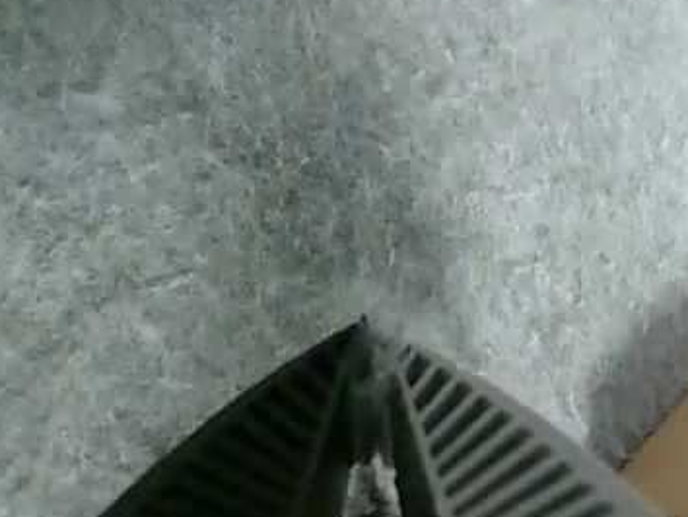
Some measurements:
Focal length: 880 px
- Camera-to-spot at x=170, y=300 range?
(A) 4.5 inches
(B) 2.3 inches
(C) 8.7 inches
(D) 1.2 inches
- (C) 8.7 inches
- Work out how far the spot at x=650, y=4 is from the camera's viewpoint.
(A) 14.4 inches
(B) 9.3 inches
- (A) 14.4 inches
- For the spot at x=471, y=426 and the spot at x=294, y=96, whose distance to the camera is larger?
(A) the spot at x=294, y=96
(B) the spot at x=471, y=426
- (A) the spot at x=294, y=96
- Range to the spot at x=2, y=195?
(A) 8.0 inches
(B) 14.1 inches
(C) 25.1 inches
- (A) 8.0 inches
